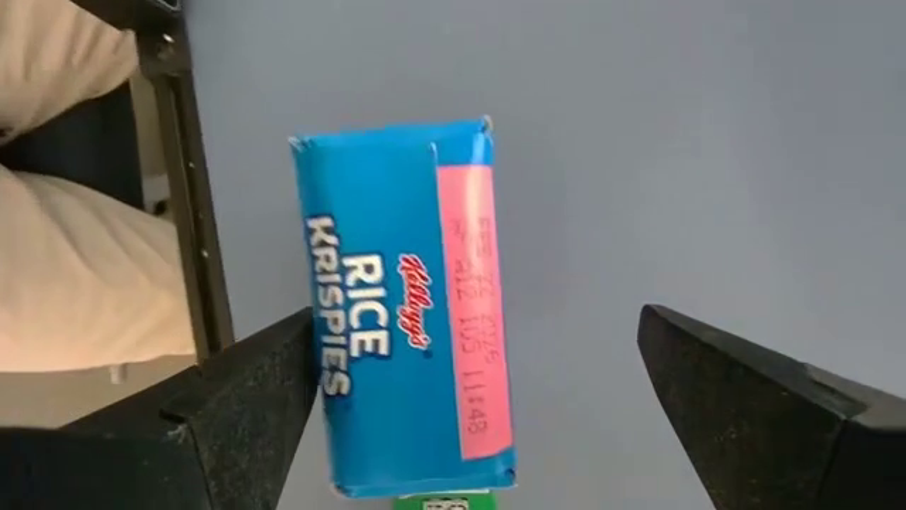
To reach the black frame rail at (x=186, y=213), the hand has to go left.
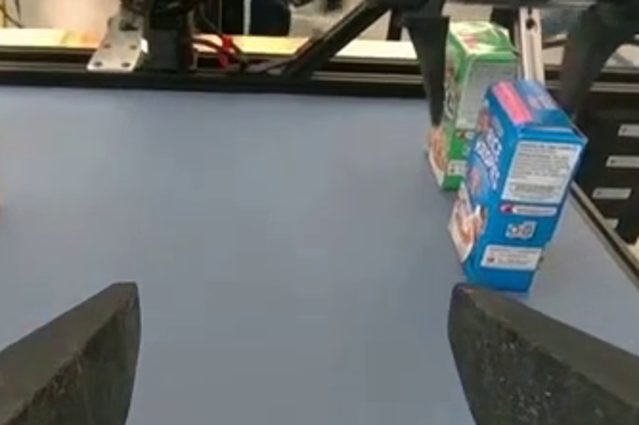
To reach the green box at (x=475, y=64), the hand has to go right.
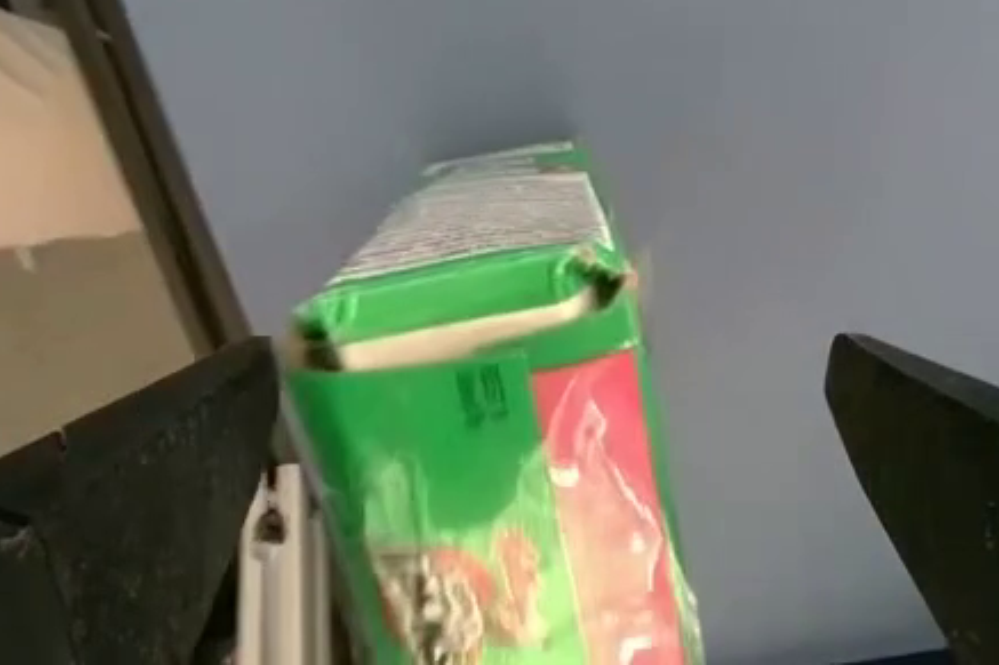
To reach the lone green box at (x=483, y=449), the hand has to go left.
